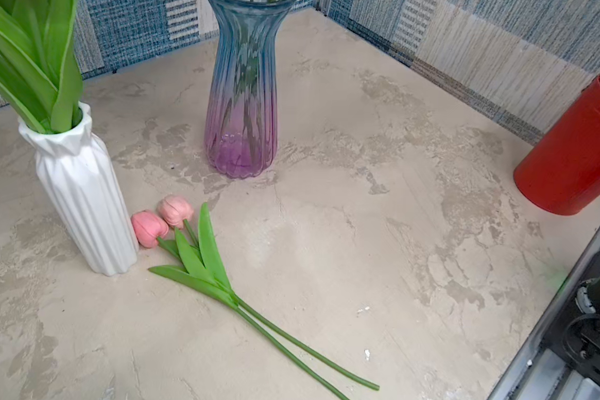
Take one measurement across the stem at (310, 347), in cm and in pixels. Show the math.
Real size ≈ 17.0 cm
Edges: (237, 301), (376, 390)
Size in the image = √((376 − 237)² + (390 − 301)²) = 165 px
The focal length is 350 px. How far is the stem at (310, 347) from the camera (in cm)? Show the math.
Distance = focal length × real size ÷ size in the image = 350 × 17.0 ÷ 165 = 36.1 cm
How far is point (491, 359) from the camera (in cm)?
38.4
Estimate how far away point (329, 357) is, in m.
0.368
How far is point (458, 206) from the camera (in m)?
0.512
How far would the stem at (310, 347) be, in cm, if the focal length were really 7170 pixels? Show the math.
Distance = focal length × real size ÷ size in the image = 7170 × 17.0 ÷ 165 = 738.7 cm
